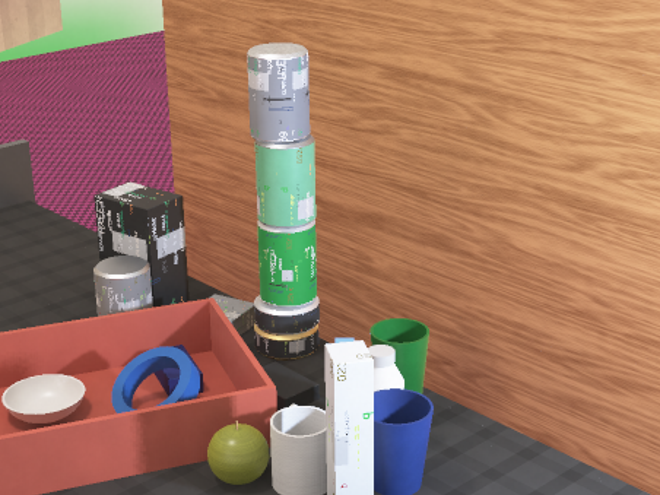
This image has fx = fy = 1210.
From where this photo was taken, how far away is the box at (x=146, y=235)?
=> Roughly 1.62 m
How far off is the can at (x=288, y=266) from whoever took this picture?
=> Roughly 1.53 m
Has the spot at (x=149, y=292) got more than 1 m of space between it and the camera? Write 1 for yes and 0 for no.
=> 1
how far away is the spot at (x=12, y=333) from the box at (x=146, y=235)
=> Roughly 0.23 m
Estimate the camera's range to the spot at (x=66, y=335).
=> Roughly 1.51 m
How far does the spot at (x=298, y=286) lie from the point of view of this shot?
=> Roughly 1.54 m
